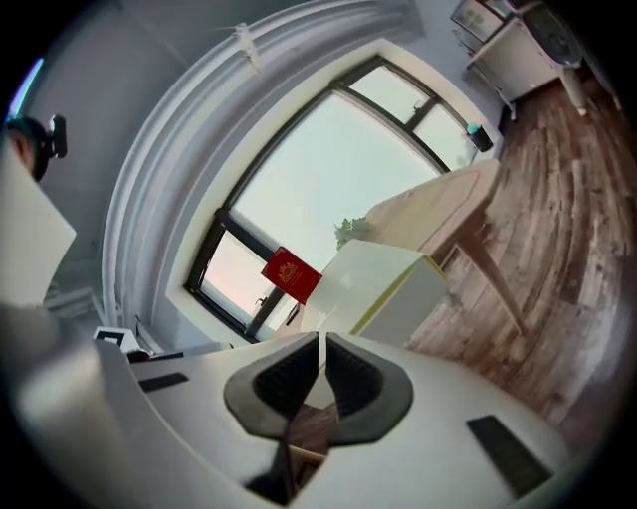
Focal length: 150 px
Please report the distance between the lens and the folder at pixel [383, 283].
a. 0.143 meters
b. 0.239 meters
a
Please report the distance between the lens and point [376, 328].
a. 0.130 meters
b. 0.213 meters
a
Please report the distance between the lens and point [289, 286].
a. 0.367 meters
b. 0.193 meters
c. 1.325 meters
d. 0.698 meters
d
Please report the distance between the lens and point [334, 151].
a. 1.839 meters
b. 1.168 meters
b
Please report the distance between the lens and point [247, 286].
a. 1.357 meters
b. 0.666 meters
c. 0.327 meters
a
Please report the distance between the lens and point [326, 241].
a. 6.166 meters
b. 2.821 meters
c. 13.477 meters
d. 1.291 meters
d
